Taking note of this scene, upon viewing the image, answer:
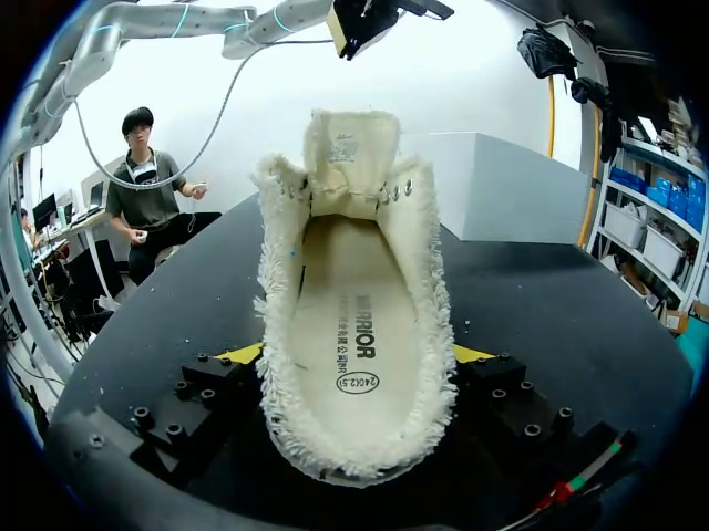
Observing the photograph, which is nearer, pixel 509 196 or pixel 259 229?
pixel 509 196

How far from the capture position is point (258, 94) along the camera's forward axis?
1123mm

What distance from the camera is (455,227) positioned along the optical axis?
29.6 cm

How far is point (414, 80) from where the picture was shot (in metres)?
1.10

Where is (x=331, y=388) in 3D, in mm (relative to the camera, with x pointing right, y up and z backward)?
(-10, -53, -88)

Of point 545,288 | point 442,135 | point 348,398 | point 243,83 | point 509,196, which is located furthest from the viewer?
point 243,83

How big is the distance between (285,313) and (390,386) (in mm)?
54

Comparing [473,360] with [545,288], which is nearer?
[473,360]

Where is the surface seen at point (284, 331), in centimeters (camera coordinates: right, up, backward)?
(-2.8, -2.7, -8.6)

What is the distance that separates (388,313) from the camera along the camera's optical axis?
0.12m

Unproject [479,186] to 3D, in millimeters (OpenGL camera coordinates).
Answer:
(151, 95, -248)

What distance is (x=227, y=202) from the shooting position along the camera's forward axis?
1.48 meters

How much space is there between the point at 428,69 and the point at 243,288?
5.340 ft

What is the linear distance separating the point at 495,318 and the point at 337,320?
0.393ft

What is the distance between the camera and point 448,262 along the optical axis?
0.23 m

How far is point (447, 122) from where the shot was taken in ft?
4.01

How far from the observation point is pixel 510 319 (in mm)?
148

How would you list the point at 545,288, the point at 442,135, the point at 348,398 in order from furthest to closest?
the point at 442,135 > the point at 545,288 > the point at 348,398

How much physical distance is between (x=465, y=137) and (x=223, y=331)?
320mm

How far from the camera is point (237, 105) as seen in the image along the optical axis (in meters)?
1.15

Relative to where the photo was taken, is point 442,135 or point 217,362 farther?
point 442,135

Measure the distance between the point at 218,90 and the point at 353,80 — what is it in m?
0.93

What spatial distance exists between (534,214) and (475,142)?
0.504 ft
